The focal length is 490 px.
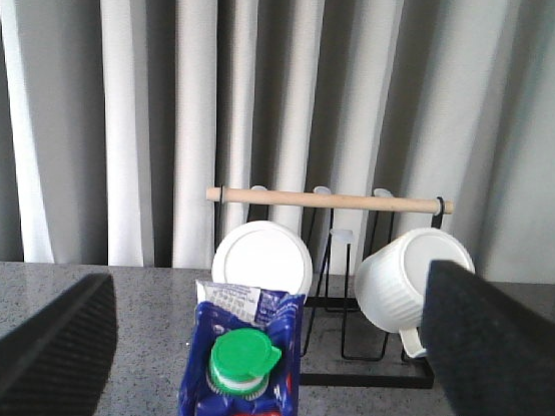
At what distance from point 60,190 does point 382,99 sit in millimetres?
412

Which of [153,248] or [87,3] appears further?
[153,248]

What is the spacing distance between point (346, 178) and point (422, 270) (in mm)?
214

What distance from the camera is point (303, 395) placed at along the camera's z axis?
1.617 feet

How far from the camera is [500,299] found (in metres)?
0.087

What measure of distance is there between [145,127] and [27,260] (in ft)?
0.812

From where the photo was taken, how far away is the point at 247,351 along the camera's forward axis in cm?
25.2

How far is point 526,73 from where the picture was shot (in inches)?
24.41

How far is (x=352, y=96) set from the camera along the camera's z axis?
0.584 metres

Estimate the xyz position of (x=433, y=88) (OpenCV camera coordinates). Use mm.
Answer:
(191, -146, 596)

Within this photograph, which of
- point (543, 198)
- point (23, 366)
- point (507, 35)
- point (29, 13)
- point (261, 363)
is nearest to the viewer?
point (23, 366)

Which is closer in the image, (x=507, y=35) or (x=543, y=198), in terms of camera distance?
(x=507, y=35)

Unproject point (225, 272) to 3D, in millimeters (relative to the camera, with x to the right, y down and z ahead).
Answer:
(-45, 55, 429)

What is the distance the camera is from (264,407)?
0.799 ft

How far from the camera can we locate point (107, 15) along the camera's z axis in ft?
1.736

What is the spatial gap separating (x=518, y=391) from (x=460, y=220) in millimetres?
662

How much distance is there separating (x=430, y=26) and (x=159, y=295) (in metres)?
0.465

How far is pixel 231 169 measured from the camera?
614 millimetres

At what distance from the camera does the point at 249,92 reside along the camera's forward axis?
572 mm

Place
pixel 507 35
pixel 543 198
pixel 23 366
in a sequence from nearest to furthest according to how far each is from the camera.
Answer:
1. pixel 23 366
2. pixel 507 35
3. pixel 543 198

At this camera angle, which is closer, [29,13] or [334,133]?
[29,13]

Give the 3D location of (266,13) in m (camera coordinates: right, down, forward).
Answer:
(-0.012, -0.224, 0.556)

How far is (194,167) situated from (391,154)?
0.262m
